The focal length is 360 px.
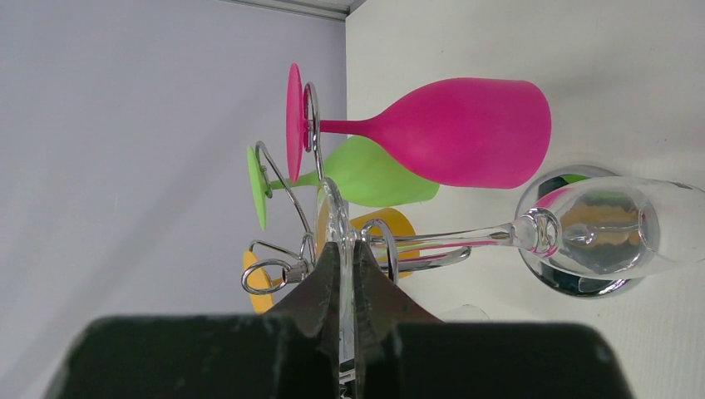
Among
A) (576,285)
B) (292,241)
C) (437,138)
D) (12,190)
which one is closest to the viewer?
(437,138)

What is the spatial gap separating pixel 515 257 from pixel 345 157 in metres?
0.298

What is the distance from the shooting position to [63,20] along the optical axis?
2.114ft

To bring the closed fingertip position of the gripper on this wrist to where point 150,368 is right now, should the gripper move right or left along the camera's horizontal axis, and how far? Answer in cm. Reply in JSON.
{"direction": "left", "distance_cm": 1.6}

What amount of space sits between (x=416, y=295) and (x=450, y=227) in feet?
0.557

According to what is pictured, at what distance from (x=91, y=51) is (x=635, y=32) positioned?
0.839m

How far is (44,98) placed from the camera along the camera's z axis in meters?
0.644

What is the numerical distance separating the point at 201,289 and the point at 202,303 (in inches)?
1.29

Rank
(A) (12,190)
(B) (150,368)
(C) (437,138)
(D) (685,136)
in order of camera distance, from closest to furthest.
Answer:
(B) (150,368), (C) (437,138), (D) (685,136), (A) (12,190)

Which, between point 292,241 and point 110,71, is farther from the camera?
point 292,241

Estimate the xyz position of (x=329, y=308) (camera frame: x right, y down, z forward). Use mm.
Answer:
(-5, 24, 81)

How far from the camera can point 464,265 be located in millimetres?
567

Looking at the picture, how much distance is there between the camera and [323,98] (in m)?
0.874

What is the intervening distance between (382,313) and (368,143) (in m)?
0.257

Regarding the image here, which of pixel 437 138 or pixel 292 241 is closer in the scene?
pixel 437 138

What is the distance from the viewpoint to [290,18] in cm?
82.1

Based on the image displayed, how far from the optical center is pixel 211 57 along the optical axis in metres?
0.757

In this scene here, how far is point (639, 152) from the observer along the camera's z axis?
34.6 centimetres

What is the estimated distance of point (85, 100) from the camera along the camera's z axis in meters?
0.670

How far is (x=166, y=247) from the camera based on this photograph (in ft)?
2.488

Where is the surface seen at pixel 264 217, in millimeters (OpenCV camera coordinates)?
(-78, 13, 318)

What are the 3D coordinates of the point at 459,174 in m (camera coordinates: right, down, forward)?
(0.072, -0.019, 0.242)

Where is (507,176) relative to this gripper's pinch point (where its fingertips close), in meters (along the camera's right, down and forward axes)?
(0.108, -0.036, 0.097)

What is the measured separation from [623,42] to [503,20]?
0.164 m

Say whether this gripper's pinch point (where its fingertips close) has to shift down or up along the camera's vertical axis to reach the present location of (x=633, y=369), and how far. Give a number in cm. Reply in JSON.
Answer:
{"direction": "down", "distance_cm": 15.2}

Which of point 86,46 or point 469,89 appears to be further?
point 86,46

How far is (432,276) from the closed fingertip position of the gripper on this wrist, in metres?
0.524
